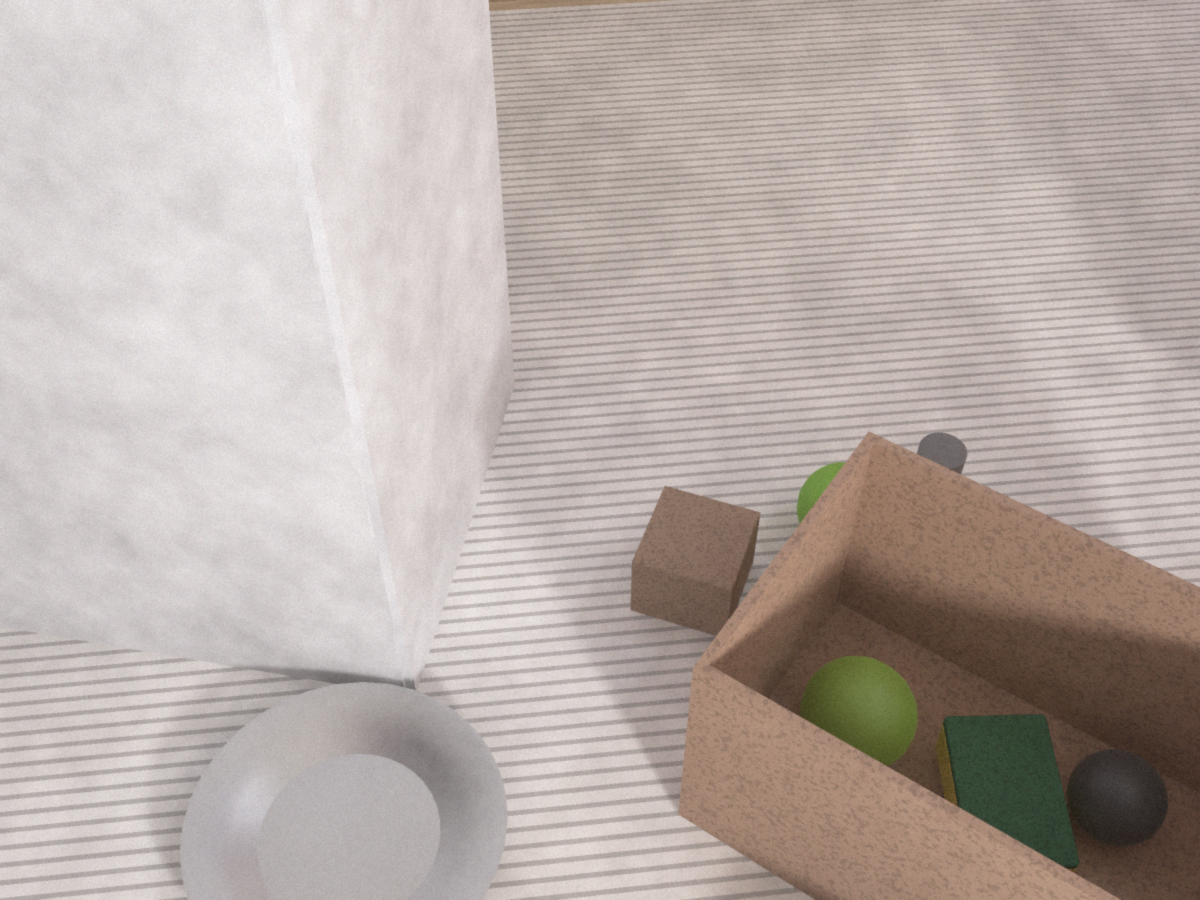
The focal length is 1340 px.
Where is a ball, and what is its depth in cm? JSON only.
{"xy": [1117, 798], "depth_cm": 77.4}
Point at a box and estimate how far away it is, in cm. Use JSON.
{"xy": [693, 560], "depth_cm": 88.1}
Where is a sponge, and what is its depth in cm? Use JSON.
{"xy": [1008, 780], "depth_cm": 78.8}
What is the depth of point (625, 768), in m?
0.846
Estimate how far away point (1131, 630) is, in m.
0.775
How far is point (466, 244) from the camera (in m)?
0.843
